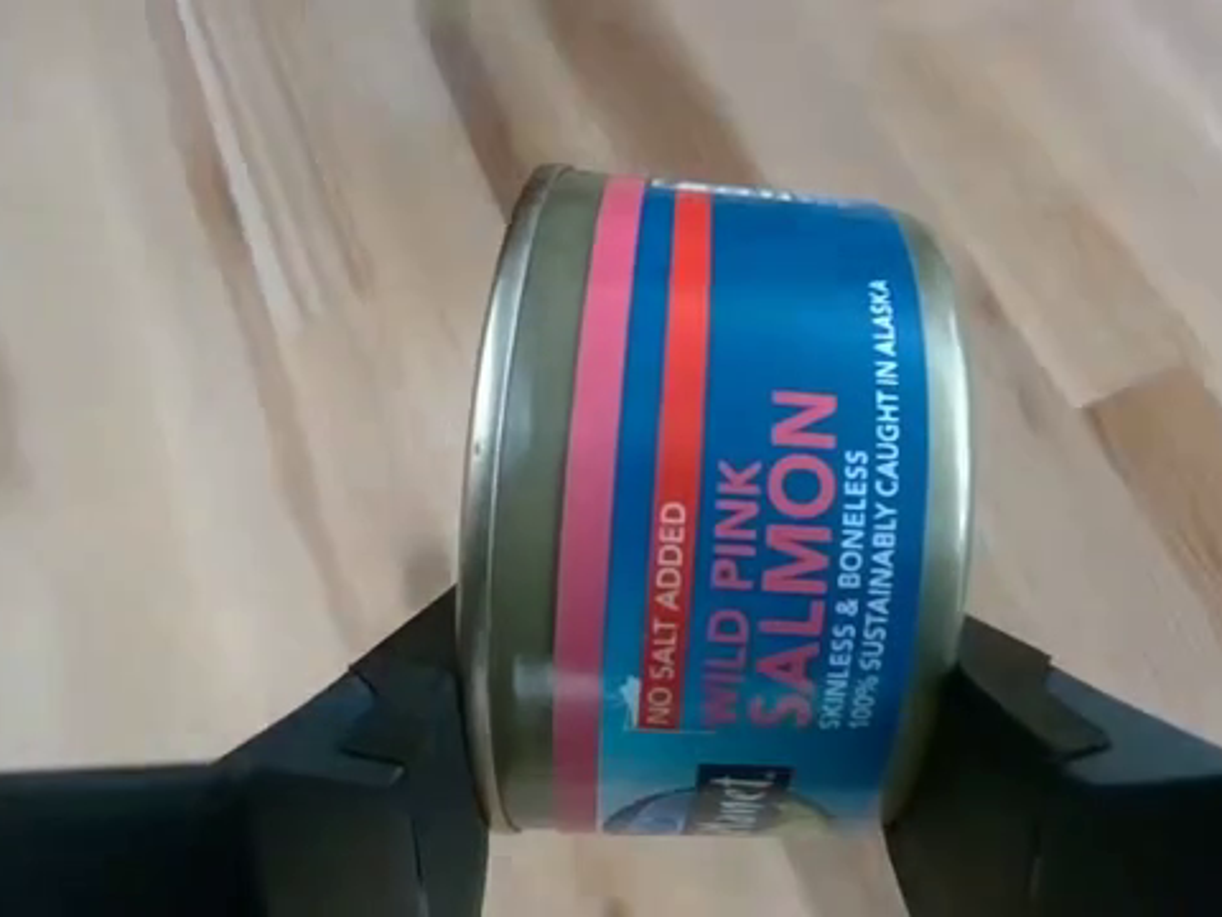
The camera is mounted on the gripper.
Distance of the tin at (714, 538) from the lens? Give it in cm.
6.9
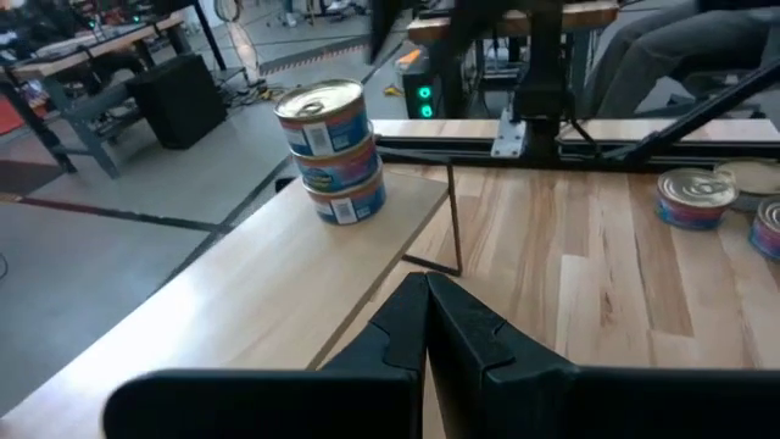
Distance of the carried tin at (321, 110) from the lens? Give it in cm.
34.7
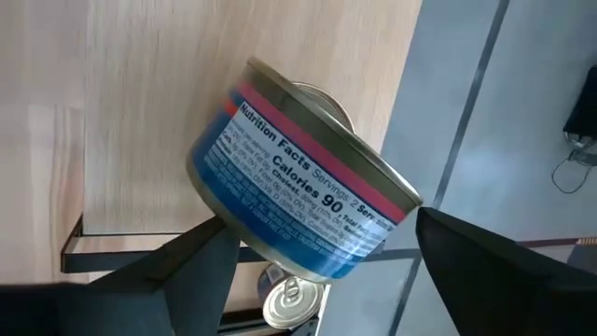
Distance of the blue-and-red labelled tin at (299, 186) from the lens? Give it in cm.
8.9
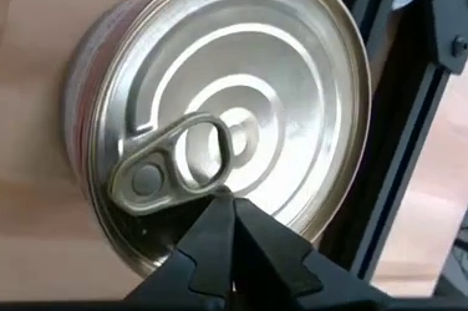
Distance of the silver pull-tab tin at (147, 184) from the lens? Give it in cm.
10.5
